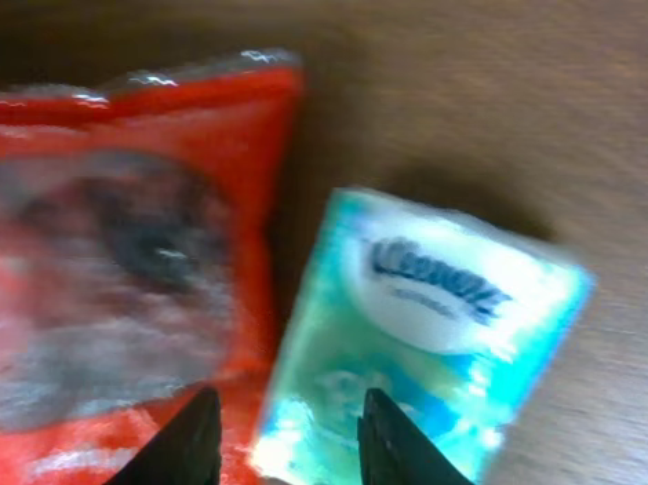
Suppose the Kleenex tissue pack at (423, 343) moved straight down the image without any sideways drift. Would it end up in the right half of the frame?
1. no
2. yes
2
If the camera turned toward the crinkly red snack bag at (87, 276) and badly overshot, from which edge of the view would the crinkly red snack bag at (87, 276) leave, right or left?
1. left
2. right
2
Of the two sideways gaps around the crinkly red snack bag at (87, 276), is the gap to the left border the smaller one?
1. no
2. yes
2
